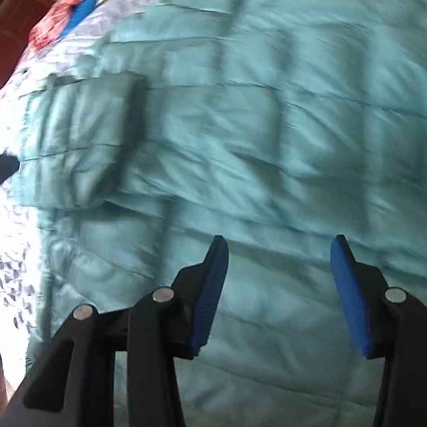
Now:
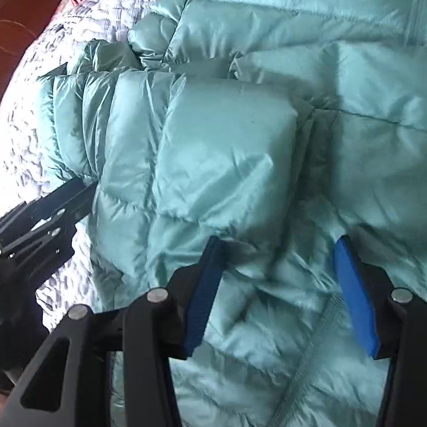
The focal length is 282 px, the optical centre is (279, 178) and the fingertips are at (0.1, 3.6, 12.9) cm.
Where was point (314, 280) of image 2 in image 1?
[150, 187]
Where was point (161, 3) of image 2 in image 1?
[91, 48]
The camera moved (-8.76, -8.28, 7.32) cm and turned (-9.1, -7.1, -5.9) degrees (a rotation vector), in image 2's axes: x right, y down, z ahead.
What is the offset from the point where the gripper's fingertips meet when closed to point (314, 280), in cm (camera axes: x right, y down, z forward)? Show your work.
Match in image 1: (150, 187)
Lens distortion: noticeable, but triangulation still works here
Corrected for the turn = (150, 187) rotated by (9.1, 7.1, 5.9) degrees = (191, 132)
Shift in y = 132 - 280 = -148 px
Pixels from centre = 132 - 178 = -46 px
Depth = (focal length × move down - pixels from centre × move ahead) / shift = (282 × (-8.28) - (-46) × 7.32) / (-148) = (-2334.96 - (-336.72)) / (-148) = -1998.24 / (-148) = 13.5 cm
Right of the camera ≈ 1.7 cm
Down from the camera ≈ 5.1 cm
From the fingertips = (right, down, depth) - fingertips = (1.7, 5.1, 13.5) - (0.1, 3.6, 12.9) = (1.6, 1.5, 0.6) cm
If I closed now, would that point be between the fingertips? maybe
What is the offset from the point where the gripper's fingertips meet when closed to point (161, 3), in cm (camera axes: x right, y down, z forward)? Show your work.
Match in image 1: (91, 48)
Lens distortion: too large to triangulate
Depth ≈ 20.7 cm
Right of the camera ≈ -11.0 cm
Down from the camera ≈ -16.3 cm
From the fingertips = (right, down, depth) - fingertips = (-11.0, -16.3, 20.7) - (0.1, 3.6, 12.9) = (-11.1, -19.9, 7.8) cm
If I closed now, would that point be between the fingertips? no
